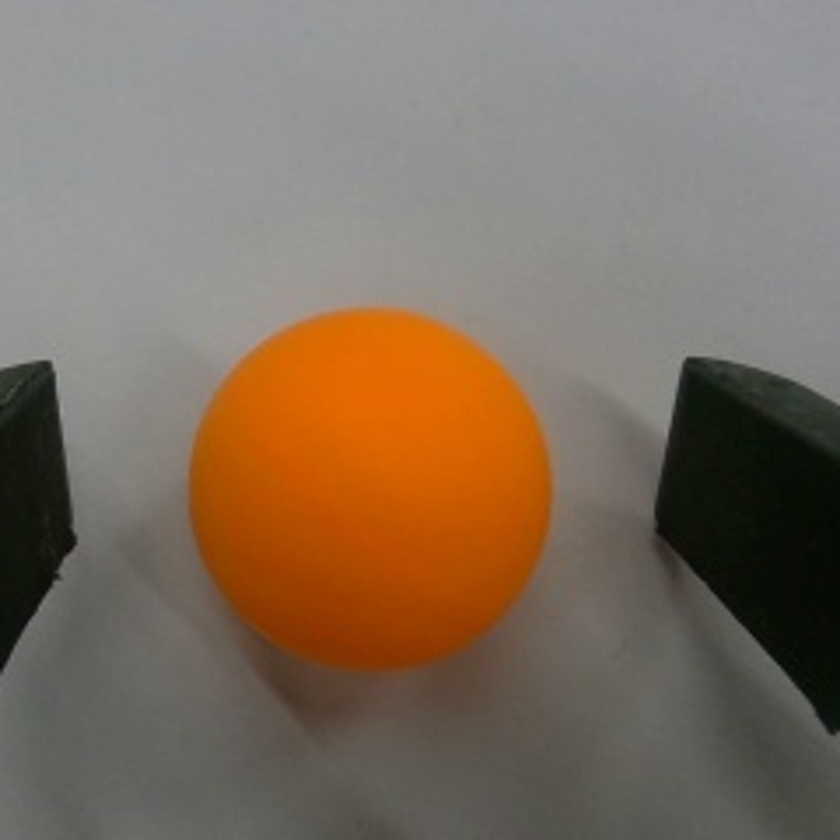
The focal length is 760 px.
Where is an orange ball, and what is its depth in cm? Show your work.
Pixel: (369, 488)
Endpoints: (190, 490), (551, 490)
Size in pixels = 551 − 190 = 361 px
Real size ≈ 3.9 cm
Depth = focal length × real size / size in pixels = 760 × 3.9 / 361 = 8.2 cm
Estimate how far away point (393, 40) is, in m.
0.139
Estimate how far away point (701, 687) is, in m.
0.096
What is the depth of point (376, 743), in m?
0.097
